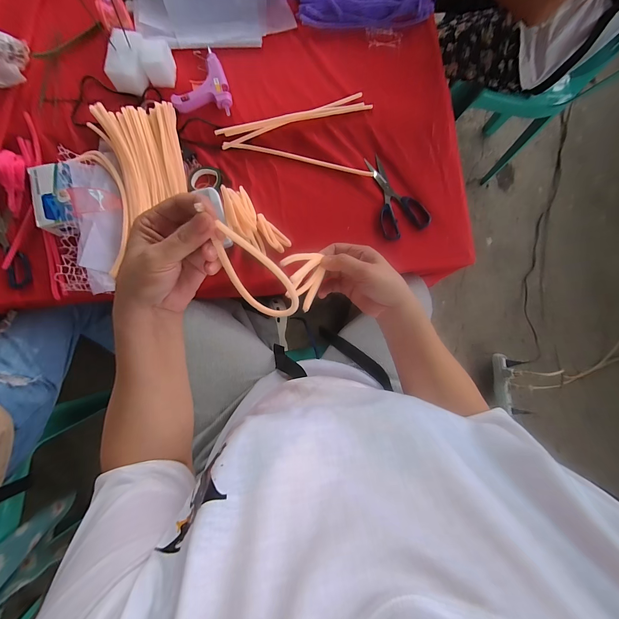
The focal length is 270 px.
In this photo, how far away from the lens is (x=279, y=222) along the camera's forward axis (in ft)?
1.751

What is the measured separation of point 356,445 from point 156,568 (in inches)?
5.94

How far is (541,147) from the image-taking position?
121.4 centimetres

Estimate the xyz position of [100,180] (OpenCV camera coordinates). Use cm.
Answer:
(-37.1, -22.9, 48.6)

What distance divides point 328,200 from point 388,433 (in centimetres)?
45.3

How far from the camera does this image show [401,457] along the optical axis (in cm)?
21.3

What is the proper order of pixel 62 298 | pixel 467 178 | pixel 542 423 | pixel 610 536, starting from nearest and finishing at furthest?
pixel 610 536 → pixel 62 298 → pixel 542 423 → pixel 467 178

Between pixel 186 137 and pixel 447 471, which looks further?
pixel 186 137

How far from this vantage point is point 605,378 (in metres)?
1.124

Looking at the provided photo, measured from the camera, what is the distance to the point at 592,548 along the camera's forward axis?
15.6 cm

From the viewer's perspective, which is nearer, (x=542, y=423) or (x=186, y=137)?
(x=186, y=137)

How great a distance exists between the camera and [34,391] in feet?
1.668

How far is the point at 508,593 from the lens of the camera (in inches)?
5.41

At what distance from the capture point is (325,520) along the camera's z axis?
6.76 inches

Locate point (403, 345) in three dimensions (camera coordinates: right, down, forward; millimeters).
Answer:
(121, 46, 351)

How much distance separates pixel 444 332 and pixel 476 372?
18.8 centimetres

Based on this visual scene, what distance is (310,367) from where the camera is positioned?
0.429 meters

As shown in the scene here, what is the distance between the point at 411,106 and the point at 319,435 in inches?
25.61

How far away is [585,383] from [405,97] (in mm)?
1387

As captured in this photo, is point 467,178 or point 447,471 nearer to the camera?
point 447,471

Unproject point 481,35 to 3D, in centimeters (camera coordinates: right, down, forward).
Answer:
(40.8, -65.1, 65.0)

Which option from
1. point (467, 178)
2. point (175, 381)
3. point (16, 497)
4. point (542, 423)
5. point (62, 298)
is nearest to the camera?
point (175, 381)

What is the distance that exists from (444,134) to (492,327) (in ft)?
2.767
